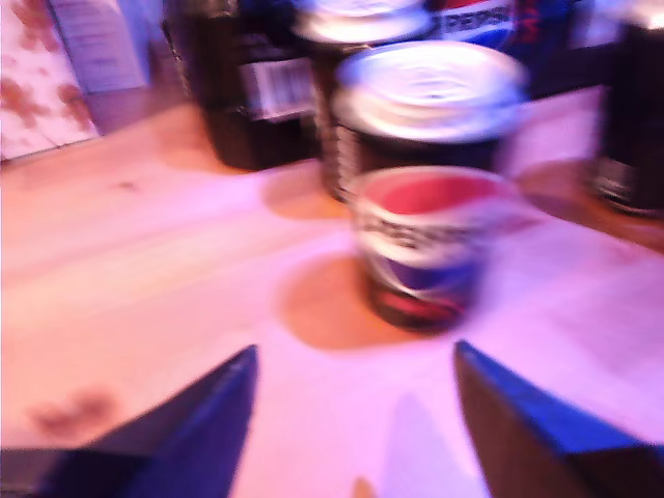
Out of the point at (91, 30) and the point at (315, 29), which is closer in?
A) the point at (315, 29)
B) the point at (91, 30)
A

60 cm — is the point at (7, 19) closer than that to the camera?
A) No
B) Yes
B

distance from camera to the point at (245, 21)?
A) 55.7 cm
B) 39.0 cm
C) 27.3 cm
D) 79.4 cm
C

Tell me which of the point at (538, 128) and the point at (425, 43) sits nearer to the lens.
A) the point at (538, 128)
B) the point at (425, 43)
B

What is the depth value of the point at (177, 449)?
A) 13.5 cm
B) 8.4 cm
B

